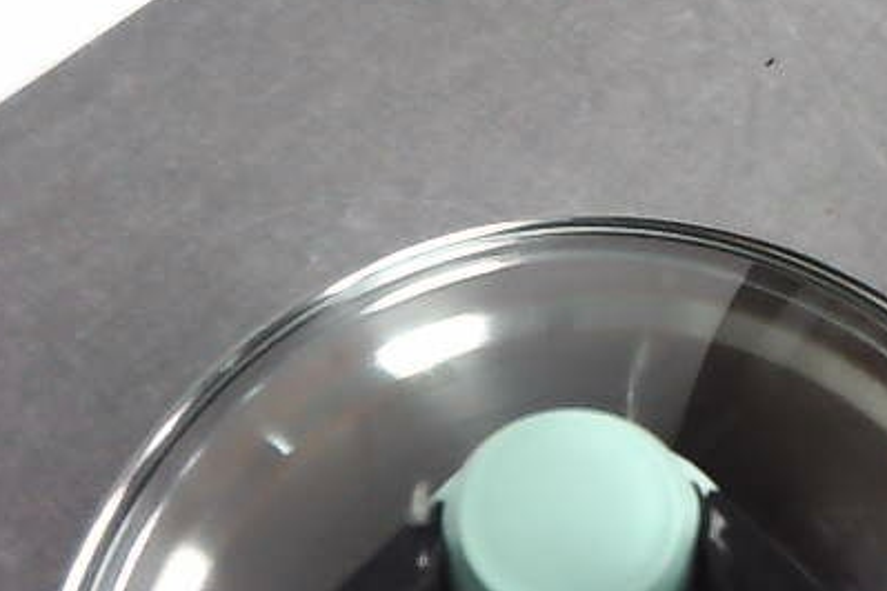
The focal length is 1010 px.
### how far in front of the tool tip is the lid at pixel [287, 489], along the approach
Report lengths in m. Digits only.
0.050

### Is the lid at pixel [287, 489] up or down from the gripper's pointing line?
down

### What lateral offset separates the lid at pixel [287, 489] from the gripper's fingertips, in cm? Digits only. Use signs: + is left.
5.1

